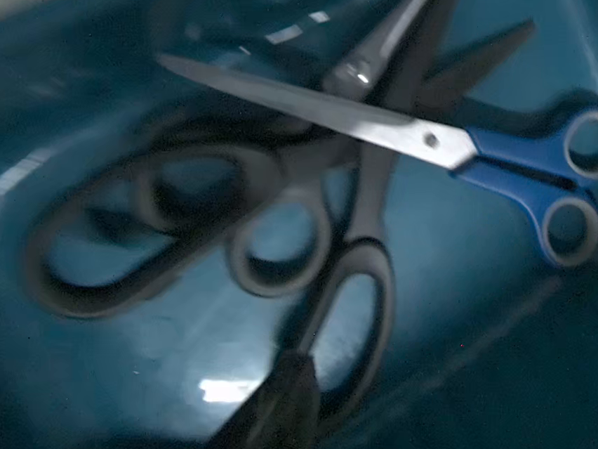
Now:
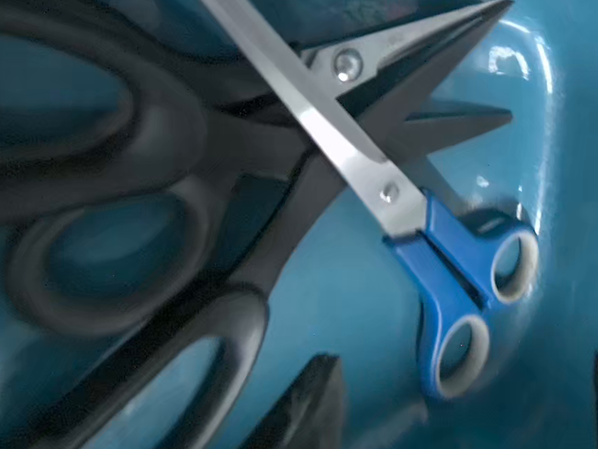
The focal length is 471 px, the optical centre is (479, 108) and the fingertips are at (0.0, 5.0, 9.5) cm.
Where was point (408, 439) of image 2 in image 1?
[554, 302]
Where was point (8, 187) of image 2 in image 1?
[203, 235]
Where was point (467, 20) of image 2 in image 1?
out of view
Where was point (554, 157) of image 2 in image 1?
[595, 35]
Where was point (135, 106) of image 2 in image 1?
[237, 168]
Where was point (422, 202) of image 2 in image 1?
[463, 136]
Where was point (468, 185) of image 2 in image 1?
[521, 98]
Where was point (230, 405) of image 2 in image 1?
[394, 310]
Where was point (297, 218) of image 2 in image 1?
[374, 185]
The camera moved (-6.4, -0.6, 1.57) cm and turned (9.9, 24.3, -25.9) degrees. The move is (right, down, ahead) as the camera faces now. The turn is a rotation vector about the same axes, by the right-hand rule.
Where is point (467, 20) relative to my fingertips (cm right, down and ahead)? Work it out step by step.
Match in image 1: out of view, so can't triangulate
Depth by eye ≈ 13.6 cm
Right of the camera = (x - centre x) × depth / focal length = (467 - 479) × 13.6 / 471 = -0.3 cm
Down from the camera = (y - centre y) × depth / focal length = (20 - 108) × 13.6 / 471 = -2.5 cm
From the fingertips = (right, down, depth) - fingertips = (-0.3, -2.5, 13.6) - (0.0, 5.0, 9.5) = (-0.3, -7.5, 4.1) cm
Between the fingers? no
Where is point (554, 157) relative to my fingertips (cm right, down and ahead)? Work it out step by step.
Match in image 1: (595, 35)
Lens distortion: small
Corrected for the turn = (595, 35) rotated by (-9.9, -24.3, 25.9) degrees = (400, 128)
Disparity in x = 400 - 554 = -154 px
Pixels from centre = 400 - 479 = -79 px
Depth = (focal length × move right - pixels from centre × move ahead) / disparity = (471 × (-6.4) - (-79) × 1.57) / (-154) = (-3014.4 - (-124.03)) / (-154) = -2890.37 / (-154) = 18.8 cm
Right of the camera ≈ 3.0 cm
Down from the camera ≈ 1.8 cm
From the fingertips = (right, down, depth) - fingertips = (3.0, 1.8, 18.8) - (0.0, 5.0, 9.5) = (3.0, -3.2, 9.3) cm
Between the fingers? no
